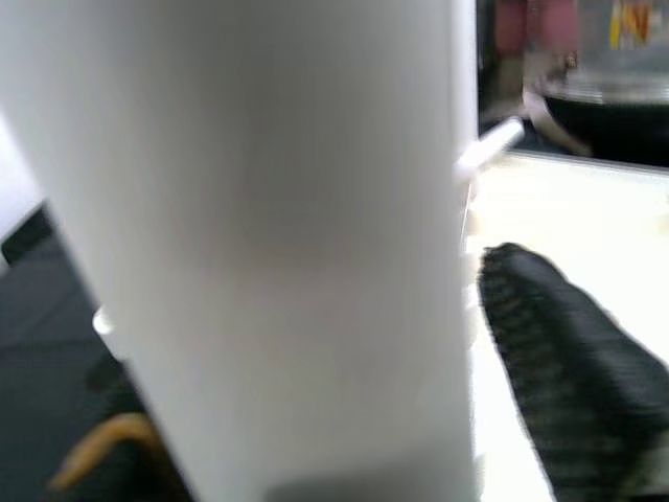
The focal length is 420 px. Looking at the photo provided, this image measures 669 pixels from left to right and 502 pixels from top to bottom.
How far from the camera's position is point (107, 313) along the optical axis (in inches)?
2.45

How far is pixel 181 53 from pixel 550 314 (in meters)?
0.064

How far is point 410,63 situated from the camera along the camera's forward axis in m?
0.049

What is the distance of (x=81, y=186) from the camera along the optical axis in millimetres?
53

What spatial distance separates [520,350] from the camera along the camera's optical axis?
0.246 ft

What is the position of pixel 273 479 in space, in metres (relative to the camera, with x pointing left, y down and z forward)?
(0.009, 0.035, 0.062)

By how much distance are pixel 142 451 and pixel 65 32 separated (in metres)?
0.056

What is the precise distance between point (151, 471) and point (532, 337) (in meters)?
0.064

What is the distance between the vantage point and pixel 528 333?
72mm

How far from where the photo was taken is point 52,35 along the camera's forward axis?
1.76 inches

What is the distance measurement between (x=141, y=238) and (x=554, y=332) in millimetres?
62

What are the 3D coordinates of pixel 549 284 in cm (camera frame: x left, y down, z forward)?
(-3.6, 0.7, 7.1)

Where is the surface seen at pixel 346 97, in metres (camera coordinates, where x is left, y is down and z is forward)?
(-0.001, -0.017, 0.048)

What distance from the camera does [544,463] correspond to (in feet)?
0.228

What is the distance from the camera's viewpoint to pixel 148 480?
2.44 inches

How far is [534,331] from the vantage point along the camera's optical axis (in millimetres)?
71
